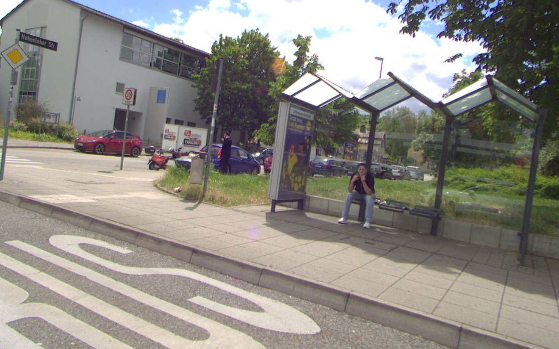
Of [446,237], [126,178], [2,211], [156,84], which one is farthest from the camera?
[156,84]

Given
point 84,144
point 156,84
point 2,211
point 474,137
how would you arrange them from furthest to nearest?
point 156,84 → point 474,137 → point 84,144 → point 2,211

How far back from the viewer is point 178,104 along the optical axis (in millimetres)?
44833

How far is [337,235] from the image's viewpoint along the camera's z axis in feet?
24.7

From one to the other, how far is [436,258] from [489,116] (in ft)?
29.5

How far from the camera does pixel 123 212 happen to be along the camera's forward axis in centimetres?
694

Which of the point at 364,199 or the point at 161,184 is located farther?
the point at 161,184

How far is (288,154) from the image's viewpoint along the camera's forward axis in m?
9.13

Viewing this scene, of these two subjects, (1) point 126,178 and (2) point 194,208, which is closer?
(2) point 194,208

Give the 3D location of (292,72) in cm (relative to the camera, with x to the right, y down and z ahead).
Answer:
(49, -399, 1716)

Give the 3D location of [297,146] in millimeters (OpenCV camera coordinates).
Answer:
(387, -610, 9447)

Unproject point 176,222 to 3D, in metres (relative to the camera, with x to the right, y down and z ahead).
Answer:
(-1.66, 0.75, 6.71)

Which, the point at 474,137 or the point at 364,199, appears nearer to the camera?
the point at 364,199

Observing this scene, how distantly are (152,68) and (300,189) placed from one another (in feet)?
118

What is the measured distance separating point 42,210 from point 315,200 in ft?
19.1

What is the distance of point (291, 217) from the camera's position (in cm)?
886

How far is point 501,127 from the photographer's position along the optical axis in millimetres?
11605

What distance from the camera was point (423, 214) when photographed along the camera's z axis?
8.39 m

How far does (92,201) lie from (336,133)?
56625 millimetres

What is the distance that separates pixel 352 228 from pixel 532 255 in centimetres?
318

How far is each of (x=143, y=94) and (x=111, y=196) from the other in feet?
114

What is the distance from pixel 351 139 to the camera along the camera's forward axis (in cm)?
6447

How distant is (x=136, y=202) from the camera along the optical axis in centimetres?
819
